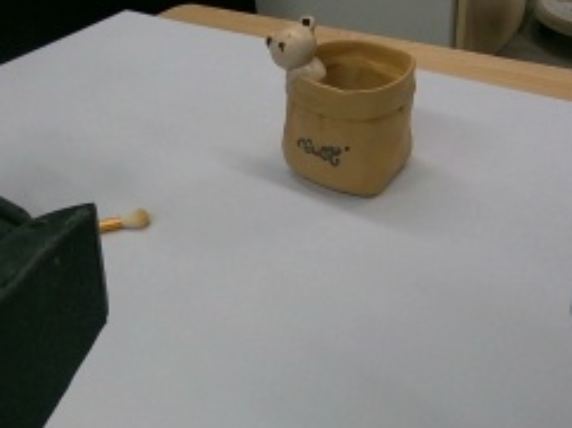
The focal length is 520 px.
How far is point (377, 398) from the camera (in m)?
0.220
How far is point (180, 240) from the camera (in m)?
0.314
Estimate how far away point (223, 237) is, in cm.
31.2
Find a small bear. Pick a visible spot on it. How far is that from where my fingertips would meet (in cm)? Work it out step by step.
Where the fingertips would meet: at (332, 221), depth ≈ 11.2 cm
Small bear: at (291, 43), depth ≈ 28.9 cm
Ahead = object depth − fingertip depth = 28.9 − 11.2 = 17.7 cm
Right of the fingertips ≈ -0.9 cm
Down from the fingertips ≈ -9.0 cm
Straight-line distance = √(ahead² + right² + down²) = √(17.7² + (-0.9)² + (-9.0)²) = 19.9 cm
